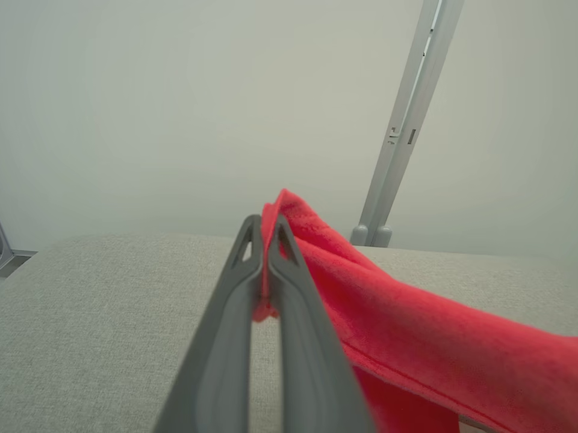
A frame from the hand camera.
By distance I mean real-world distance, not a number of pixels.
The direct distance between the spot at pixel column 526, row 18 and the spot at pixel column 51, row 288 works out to 36.4 in.
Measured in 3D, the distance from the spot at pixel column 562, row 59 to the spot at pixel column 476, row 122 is 7.8 in.
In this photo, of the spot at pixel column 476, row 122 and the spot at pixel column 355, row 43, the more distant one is the spot at pixel column 476, row 122.
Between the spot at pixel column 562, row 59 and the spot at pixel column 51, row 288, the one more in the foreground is the spot at pixel column 51, row 288.
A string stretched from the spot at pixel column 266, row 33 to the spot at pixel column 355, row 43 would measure 6.9 in.
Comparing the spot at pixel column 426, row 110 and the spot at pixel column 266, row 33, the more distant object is the spot at pixel column 426, row 110.
